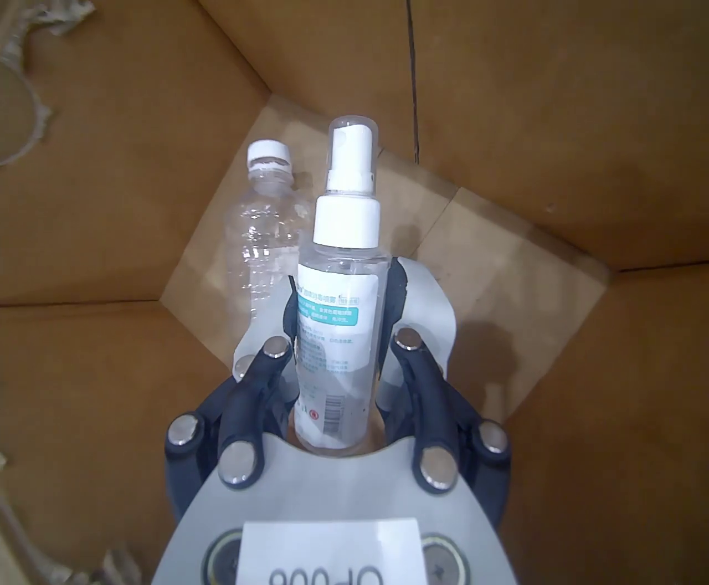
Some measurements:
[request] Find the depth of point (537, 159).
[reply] Roughly 11.0 centimetres from the viewpoint.
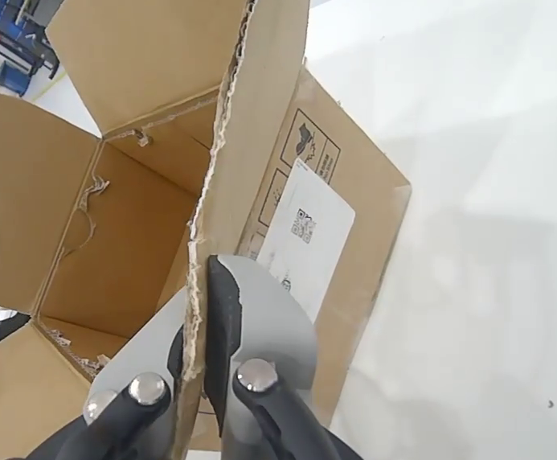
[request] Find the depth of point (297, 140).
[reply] Roughly 21.8 centimetres from the viewpoint.
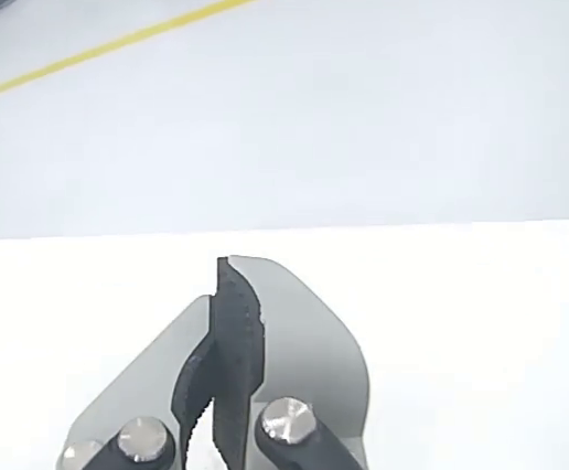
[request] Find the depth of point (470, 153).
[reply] Roughly 122.5 centimetres from the viewpoint.
